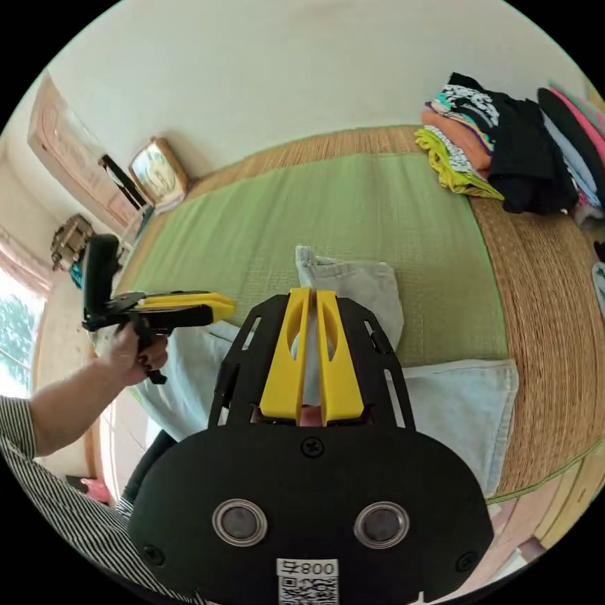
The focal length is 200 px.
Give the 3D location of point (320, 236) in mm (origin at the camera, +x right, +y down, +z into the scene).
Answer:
(36, -135, 386)

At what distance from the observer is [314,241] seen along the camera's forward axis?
387mm

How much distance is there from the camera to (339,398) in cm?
6.3

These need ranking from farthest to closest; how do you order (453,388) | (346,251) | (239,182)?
1. (239,182)
2. (346,251)
3. (453,388)

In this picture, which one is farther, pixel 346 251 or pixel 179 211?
pixel 179 211

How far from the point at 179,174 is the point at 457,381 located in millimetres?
1209

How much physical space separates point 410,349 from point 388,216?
0.260m

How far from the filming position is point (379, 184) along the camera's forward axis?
0.386m

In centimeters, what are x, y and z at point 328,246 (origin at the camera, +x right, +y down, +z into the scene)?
(5.0, -10.9, 36.9)

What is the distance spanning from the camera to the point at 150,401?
0.357 metres

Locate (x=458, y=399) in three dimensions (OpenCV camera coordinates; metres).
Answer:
(0.199, 0.128, 0.186)

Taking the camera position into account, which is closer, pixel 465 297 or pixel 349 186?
pixel 465 297

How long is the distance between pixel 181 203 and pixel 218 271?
2.052ft

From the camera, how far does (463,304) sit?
0.236 meters

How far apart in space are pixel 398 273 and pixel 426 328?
10.1cm

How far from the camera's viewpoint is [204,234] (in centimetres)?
55.7

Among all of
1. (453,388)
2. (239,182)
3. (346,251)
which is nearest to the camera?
(453,388)

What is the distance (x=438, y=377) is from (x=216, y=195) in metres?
0.835

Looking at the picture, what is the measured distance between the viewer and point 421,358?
0.778 ft

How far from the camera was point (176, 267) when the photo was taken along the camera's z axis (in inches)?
21.96

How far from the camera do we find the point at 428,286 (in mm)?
269

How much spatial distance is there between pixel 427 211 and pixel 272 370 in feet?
1.355

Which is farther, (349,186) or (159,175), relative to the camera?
(159,175)
